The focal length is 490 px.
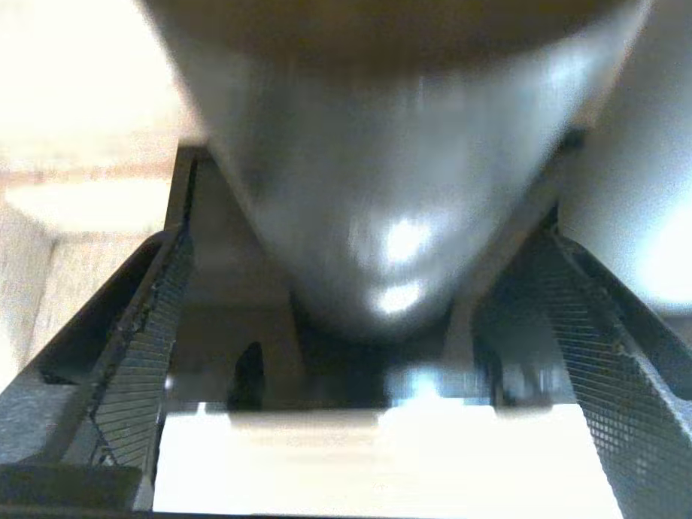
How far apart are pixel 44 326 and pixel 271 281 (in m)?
0.131

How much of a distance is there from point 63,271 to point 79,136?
0.072 meters

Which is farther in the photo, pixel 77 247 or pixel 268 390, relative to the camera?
pixel 77 247

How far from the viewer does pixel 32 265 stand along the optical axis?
0.225 metres

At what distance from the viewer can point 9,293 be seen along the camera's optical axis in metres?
0.209

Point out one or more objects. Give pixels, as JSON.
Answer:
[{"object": "black cup", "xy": [383, 177]}]

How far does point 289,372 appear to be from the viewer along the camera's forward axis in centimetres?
15.2

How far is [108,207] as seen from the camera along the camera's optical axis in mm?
224

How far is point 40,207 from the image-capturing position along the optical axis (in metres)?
0.220

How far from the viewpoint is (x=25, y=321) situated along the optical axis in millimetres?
217

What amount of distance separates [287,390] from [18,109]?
0.510 ft

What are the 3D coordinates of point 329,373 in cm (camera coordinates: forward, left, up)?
(15.2, 0.5, -3.6)

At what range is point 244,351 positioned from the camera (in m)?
0.154

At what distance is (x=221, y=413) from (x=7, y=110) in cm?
15.0

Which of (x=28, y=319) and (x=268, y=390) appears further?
(x=28, y=319)

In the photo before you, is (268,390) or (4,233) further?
(4,233)

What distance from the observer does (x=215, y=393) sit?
0.147m

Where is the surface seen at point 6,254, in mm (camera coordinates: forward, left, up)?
(210, 152, 2)
